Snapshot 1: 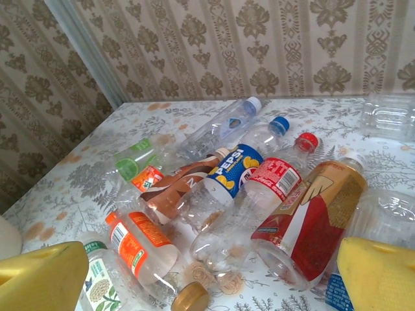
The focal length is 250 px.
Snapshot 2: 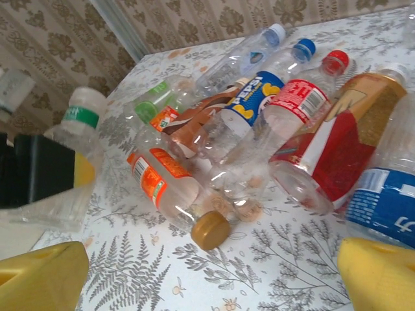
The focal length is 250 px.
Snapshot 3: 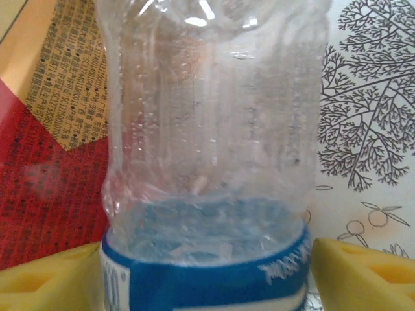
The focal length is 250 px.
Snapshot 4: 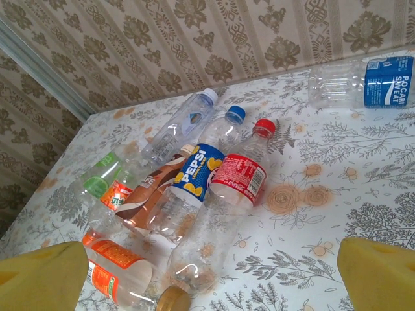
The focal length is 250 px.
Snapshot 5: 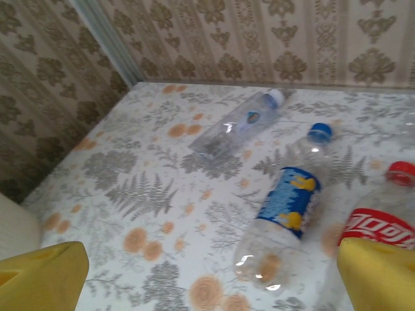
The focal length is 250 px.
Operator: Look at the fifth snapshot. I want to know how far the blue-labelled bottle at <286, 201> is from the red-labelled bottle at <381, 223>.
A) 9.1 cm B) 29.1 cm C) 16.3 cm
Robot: A) 9.1 cm
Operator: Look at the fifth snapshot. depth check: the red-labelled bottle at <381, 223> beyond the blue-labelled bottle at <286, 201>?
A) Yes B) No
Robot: B) No
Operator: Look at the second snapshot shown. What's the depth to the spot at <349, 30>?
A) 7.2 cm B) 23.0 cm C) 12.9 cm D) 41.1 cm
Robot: D) 41.1 cm
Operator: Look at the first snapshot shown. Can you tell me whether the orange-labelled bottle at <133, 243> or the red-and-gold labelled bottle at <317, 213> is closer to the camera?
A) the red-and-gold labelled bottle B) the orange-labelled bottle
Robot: A) the red-and-gold labelled bottle
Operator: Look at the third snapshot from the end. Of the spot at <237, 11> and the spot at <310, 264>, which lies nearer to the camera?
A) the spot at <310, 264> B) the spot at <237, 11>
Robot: A) the spot at <310, 264>
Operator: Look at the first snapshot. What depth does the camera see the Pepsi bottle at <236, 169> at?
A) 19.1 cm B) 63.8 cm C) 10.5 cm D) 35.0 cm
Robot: D) 35.0 cm
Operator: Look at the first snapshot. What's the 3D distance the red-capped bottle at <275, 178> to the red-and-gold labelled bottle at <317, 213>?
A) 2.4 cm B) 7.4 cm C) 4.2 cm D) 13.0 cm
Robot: B) 7.4 cm
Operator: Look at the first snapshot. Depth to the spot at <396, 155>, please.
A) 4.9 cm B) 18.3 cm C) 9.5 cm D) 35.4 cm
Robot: D) 35.4 cm
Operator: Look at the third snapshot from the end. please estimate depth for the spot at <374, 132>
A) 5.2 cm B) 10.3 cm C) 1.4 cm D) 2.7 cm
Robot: B) 10.3 cm
